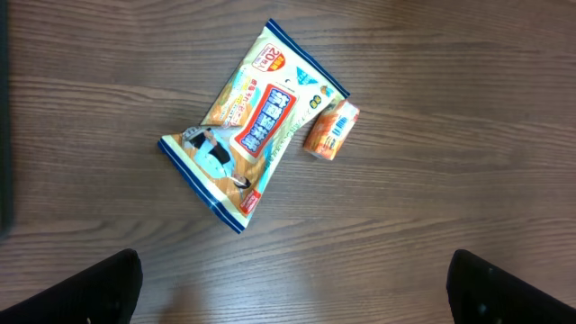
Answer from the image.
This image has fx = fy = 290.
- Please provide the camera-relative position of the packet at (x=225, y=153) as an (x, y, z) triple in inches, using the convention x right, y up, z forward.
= (-2.8, 0.4, 12.9)
